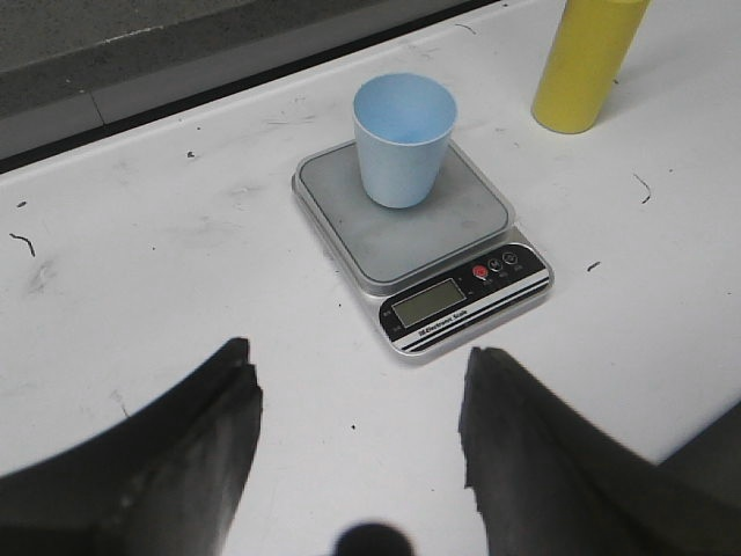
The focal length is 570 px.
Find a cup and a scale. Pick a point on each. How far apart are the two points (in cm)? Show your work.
Cup: at (405, 110), depth ≈ 43.6 cm
Scale: at (444, 269), depth ≈ 44.0 cm
Difference across the image ≈ 12.5 cm
Depth difference = 44.0 − 43.6 = 0.4 cm
Distance = √(difference across the image² + depth difference²) = √(12.5² + 0.4²) = 12.5 cm
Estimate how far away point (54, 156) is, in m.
0.527
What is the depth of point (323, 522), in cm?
35.3
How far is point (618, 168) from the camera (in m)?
0.540
